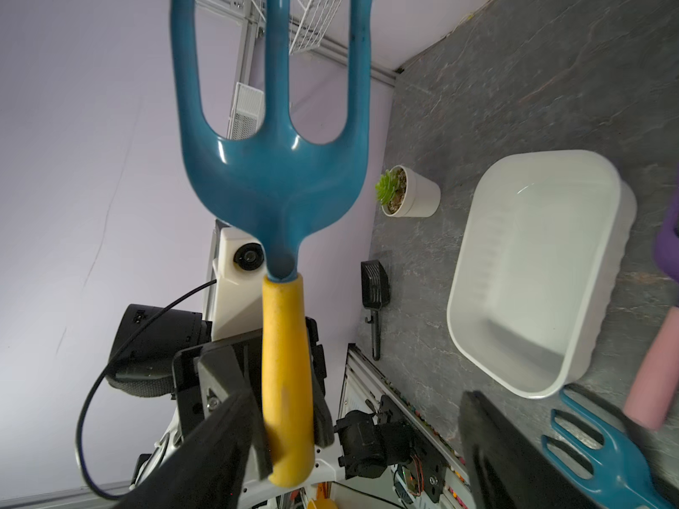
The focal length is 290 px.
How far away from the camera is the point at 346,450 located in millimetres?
476

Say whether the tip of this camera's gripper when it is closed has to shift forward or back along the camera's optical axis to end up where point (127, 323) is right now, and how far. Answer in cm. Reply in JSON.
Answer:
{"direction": "forward", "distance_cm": 14.2}

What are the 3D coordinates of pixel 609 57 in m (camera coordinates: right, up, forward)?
(0.308, 0.210, 0.304)

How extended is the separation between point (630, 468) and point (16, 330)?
935mm

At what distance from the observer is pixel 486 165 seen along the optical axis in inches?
17.51

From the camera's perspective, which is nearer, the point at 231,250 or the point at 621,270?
the point at 231,250

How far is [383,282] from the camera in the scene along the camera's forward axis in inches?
26.02

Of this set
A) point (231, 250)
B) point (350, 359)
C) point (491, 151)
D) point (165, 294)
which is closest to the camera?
point (231, 250)

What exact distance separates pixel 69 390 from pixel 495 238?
0.848 m

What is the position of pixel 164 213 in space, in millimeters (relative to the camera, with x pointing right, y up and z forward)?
(-375, 83, 634)

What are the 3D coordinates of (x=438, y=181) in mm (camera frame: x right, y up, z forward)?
(196, 135, 550)

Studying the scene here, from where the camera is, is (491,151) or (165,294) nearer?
(491,151)

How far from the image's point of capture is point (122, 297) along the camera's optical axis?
2.058 feet

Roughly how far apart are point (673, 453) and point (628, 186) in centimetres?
22.4

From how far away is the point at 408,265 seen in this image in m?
0.609

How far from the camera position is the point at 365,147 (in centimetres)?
10.6

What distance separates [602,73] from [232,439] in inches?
18.52

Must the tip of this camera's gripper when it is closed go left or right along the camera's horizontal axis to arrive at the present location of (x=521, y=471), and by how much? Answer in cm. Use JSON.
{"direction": "right", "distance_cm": 3.6}

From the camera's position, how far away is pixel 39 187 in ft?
1.860

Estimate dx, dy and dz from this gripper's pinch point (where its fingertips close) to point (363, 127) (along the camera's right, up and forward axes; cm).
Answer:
(0.4, 9.2, 0.6)

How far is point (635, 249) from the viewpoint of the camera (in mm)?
269

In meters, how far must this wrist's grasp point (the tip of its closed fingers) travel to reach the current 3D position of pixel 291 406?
0.040

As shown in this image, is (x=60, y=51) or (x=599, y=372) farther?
(x=60, y=51)

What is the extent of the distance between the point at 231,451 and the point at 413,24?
72.8 centimetres

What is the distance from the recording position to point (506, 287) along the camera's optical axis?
0.387 m

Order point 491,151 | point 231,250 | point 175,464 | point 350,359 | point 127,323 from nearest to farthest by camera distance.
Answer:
point 175,464 < point 231,250 < point 127,323 < point 491,151 < point 350,359

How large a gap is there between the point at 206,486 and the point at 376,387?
0.651 m
